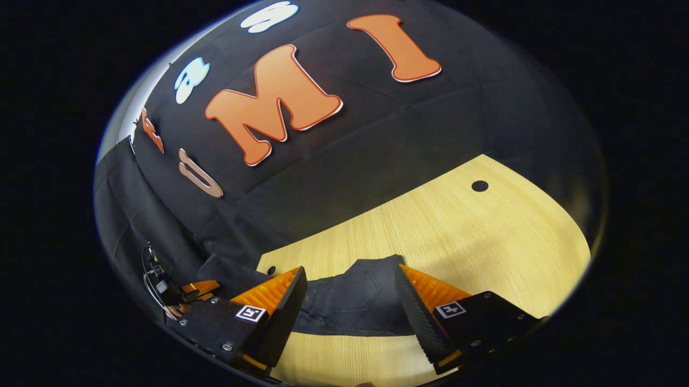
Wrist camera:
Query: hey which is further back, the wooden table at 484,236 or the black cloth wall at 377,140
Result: black cloth wall
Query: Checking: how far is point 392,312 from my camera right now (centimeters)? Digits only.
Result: 25.3
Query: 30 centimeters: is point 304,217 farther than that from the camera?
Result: Yes.
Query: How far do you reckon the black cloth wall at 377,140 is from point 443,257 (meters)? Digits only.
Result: 0.380
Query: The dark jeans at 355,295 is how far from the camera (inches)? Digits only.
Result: 12.4
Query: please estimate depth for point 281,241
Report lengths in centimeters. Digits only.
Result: 74.8
